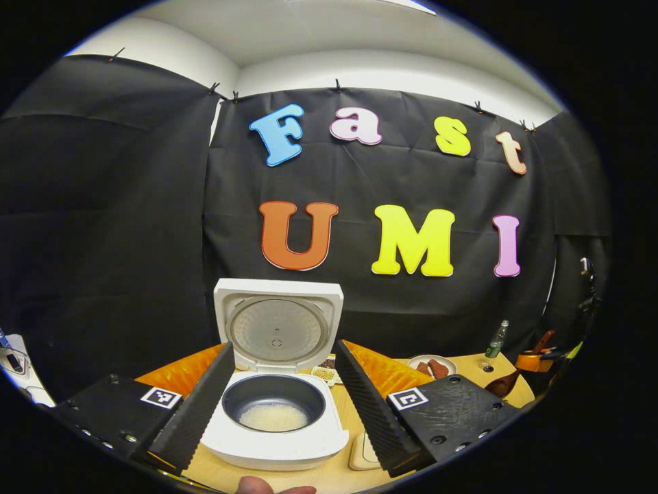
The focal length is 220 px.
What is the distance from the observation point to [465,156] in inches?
28.31

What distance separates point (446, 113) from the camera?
0.705 meters

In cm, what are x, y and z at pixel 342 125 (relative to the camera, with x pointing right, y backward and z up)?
(7.7, -78.1, 57.1)

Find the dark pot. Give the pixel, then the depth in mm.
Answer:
(274,412), 344 mm

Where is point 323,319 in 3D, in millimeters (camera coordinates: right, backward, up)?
(-7, -369, -145)

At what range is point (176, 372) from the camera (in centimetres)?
7.7

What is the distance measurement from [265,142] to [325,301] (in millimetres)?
800

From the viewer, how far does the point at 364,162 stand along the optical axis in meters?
0.790

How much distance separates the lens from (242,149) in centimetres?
81.4

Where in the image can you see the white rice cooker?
[275, 438]

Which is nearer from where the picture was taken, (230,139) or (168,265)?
(168,265)

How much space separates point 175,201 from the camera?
0.665 metres

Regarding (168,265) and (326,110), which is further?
(326,110)

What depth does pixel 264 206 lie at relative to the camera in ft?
2.666

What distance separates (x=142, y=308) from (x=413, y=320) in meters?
1.023

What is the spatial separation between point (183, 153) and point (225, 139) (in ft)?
0.729

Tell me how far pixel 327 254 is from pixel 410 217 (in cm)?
35.5

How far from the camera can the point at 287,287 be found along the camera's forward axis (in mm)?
350
